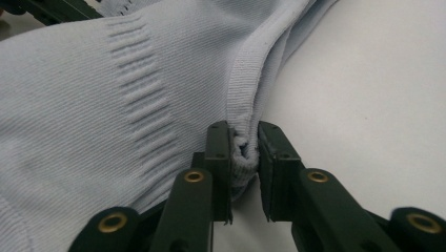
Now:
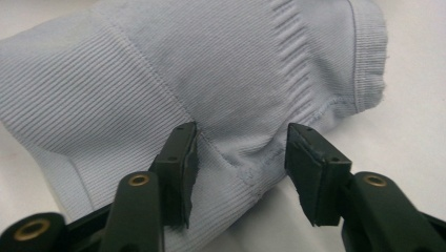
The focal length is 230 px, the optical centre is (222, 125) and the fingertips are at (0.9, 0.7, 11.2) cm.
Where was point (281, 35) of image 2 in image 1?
[130, 94]
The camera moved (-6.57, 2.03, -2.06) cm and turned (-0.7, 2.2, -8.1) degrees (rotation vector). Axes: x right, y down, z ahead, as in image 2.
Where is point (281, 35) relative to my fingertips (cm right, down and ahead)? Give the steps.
Match in image 1: (130, 94)
Lens distortion: small
Without the rotation = (130, 94) rotated by (0.7, -2.2, 8.1) degrees = (125, 77)
Shift in x = 125 - 281 = -156 px
Pixels from centre = 125 - 222 = -97 px
Depth = (focal length · move right - pixels from centre · move ahead) / shift = (230 · (-6.57) - (-97) · (-2.06)) / (-156) = (-1511.1 - 199.82) / (-156) = -1710.92 / (-156) = 11.0 cm
Right of the camera = (x - centre x) · depth / focal length = (281 - 222) · 11.0 / 230 = 2.8 cm
Down from the camera = (y - centre y) · depth / focal length = (35 - 125) · 11.0 / 230 = -4.3 cm
Offset = (right, down, depth) - fingertips = (2.8, -4.3, 11.0) - (0.9, 0.7, 11.2) = (1.9, -5.0, -0.2) cm
Is that point where the fingertips would close? no
